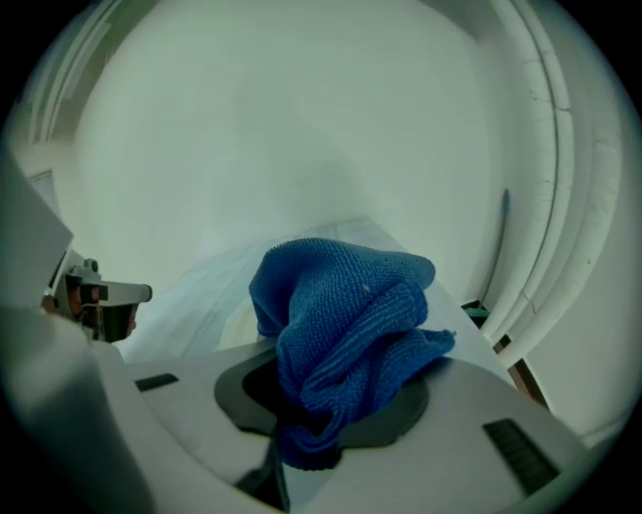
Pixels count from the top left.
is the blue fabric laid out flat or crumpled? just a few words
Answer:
crumpled and bunched up
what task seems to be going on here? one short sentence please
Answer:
the robot seems to be picking up or moving a blue cloth.
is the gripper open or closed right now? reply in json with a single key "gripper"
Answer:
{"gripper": "closed"}
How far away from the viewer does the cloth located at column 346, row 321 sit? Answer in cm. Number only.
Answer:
5.9
